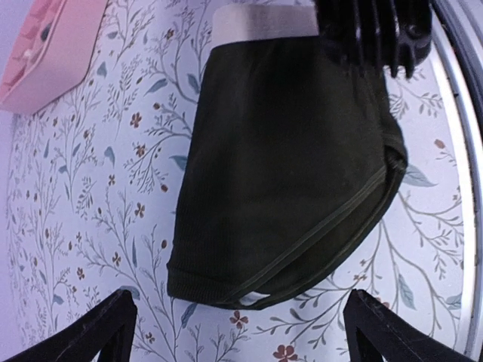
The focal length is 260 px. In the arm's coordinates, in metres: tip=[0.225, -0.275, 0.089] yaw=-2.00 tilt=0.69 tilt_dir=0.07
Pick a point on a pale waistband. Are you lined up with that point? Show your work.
Pale waistband: at (264, 23)
Spot straight below the gripper: (283, 269)
Gap right in the image ≈ -0.003 m
Gap up in the image ≈ 0.188 m
Image right, in the arm's axes = (cos(yaw), sin(yaw)) = (cos(-2.00), sin(-2.00)) = (-0.416, -0.909)
Image up, in the arm's axes = (-sin(yaw), cos(yaw)) = (0.909, -0.416)
Move = gap right · image right + gap up · image up = -0.003 · (-0.416, -0.909) + 0.188 · (0.909, -0.416) = (0.172, -0.075) m
Goal = tip + move = (0.225, -0.275) + (0.172, -0.075) = (0.397, -0.350) m
Length of the move = √(0.172² + (-0.075)²) = 0.188 m
Lined up (within 0.02 m)? 0.188 ≥ 0.02, so no
